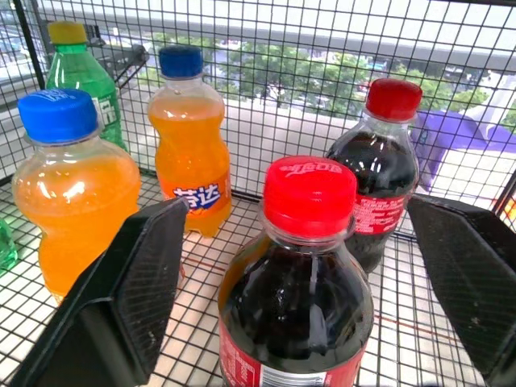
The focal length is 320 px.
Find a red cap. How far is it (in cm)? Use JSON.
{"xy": [310, 189], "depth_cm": 9.3}
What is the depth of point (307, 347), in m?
0.11
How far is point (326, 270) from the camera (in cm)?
10.9
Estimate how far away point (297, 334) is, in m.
0.11
